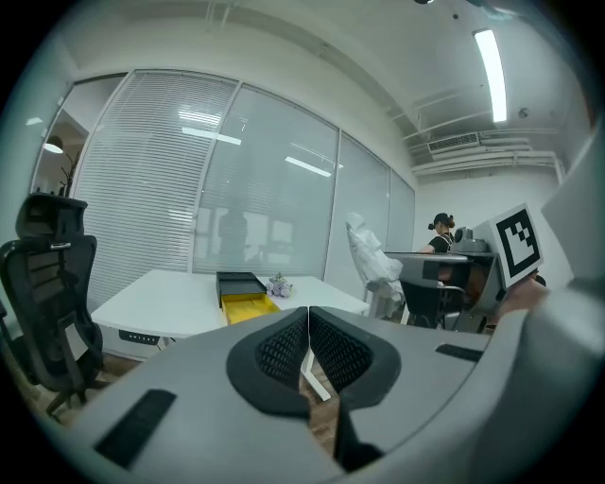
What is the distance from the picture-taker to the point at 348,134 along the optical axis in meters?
1.363

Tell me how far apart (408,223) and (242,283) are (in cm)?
277.6

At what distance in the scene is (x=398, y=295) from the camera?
142 mm

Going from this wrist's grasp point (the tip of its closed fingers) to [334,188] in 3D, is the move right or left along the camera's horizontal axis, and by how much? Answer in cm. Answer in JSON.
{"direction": "right", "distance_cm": 27.4}

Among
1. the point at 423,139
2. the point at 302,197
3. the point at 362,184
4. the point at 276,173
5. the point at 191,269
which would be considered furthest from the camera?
the point at 423,139

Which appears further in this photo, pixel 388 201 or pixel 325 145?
pixel 388 201

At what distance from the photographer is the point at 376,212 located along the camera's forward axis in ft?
5.506

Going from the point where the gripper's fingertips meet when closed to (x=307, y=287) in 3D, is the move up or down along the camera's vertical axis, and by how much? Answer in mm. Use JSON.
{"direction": "down", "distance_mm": 258}

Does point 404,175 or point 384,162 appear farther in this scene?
point 404,175

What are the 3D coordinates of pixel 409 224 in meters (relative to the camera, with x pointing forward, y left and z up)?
(2.292, -1.952, 0.296)

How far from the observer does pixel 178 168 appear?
663 millimetres

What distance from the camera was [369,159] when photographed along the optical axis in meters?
1.573

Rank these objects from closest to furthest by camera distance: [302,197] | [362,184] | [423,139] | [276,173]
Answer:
[276,173] → [302,197] → [362,184] → [423,139]

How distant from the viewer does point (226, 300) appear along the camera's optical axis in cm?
51.1

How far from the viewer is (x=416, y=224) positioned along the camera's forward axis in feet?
7.971

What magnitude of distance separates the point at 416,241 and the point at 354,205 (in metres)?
1.963

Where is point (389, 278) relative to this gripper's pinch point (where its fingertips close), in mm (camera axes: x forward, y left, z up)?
(15, -75, 16)

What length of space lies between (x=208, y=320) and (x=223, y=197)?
2.435ft

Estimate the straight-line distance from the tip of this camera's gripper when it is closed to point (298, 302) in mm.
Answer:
620

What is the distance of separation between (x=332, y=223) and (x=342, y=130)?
106.2 cm

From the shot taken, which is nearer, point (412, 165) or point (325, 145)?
point (325, 145)

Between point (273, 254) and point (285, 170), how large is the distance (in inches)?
25.76

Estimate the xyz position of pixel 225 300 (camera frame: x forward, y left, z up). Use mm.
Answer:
(507, 317, -241)

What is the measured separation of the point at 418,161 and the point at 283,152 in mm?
3254

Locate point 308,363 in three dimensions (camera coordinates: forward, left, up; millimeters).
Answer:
(845, -30, -893)

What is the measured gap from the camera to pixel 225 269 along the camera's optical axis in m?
0.874

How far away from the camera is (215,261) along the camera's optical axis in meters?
0.838
